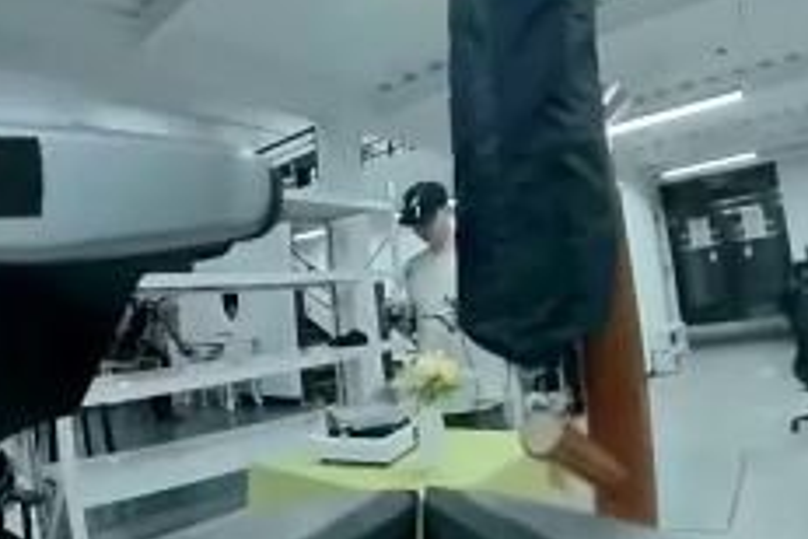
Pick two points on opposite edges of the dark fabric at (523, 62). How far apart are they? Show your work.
Real size ≈ 5.8 cm
Opposite edges: (448, 66), (595, 59)
Size in the image = √((595 - 448)² + (66 - 59)²) = 147 px
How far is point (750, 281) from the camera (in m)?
4.916
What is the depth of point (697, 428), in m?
3.382
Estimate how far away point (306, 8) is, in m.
2.701
